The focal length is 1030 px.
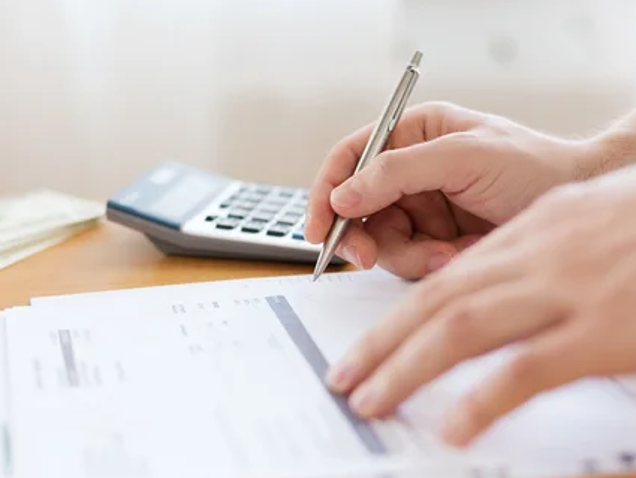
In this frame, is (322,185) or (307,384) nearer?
(307,384)

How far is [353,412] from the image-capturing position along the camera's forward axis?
1.59 feet

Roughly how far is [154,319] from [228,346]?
0.07 meters

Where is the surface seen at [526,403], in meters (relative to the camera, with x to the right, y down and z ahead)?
(0.09, 0.07, 0.45)

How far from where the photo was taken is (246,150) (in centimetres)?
145

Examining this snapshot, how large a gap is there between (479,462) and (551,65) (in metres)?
1.13

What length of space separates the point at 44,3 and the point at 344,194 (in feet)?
2.59

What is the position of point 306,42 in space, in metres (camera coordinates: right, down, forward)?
(-0.02, -0.27, 1.41)

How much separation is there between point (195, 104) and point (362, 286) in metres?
0.76

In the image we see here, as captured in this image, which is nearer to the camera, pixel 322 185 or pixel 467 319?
pixel 467 319

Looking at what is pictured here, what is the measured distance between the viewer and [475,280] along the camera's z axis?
48 cm

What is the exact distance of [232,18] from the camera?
1.39 m

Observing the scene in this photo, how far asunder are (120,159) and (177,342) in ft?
2.87

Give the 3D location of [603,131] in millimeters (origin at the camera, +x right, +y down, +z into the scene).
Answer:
(223, -84, 808)

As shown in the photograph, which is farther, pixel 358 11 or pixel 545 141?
pixel 358 11

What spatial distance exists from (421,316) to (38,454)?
185mm

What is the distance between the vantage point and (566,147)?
2.49ft

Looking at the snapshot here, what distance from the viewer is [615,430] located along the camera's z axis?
47 cm

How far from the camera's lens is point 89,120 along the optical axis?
139cm

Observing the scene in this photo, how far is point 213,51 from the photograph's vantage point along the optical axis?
139cm

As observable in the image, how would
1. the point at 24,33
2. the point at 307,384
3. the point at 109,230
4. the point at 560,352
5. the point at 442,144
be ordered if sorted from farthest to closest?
the point at 24,33 > the point at 109,230 > the point at 442,144 > the point at 307,384 > the point at 560,352

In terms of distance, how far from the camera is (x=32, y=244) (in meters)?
0.85

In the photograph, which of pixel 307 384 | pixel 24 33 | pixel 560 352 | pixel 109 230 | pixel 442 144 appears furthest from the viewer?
pixel 24 33
